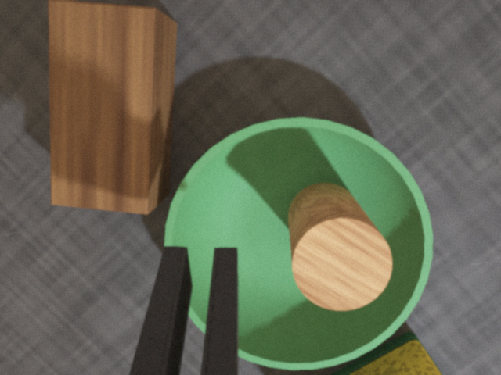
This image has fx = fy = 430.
### How far must the jaws travel forward to reach the level of the point at (489,252)? Give it in meters. Return JSON.
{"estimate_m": 0.045}

### How far must the jaws travel forward to reach the level of the point at (370,248)? Give it in meters. Return JSON.
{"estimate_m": 0.007}

### How far must the jaws travel forward to reach the level of the bowl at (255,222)? Give it in meters. Return JSON.
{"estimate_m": 0.052}

### How far must the jaws travel forward to reach the level of the block near (110,105)? Give it in meters. Return JSON.
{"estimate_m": 0.052}

### How far must the jaws travel forward to reach the level of the cylinder? Give it in meters. Return JSON.
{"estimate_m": 0.007}

### How far must the jaws travel forward to reach the level of the point at (59,87)? Give it in meters. Return JSON.
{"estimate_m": 0.055}

### How far to the left or right of where the gripper is pointing is the cylinder? Give it in meters. Return JSON. Count right as positive.
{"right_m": 0.040}

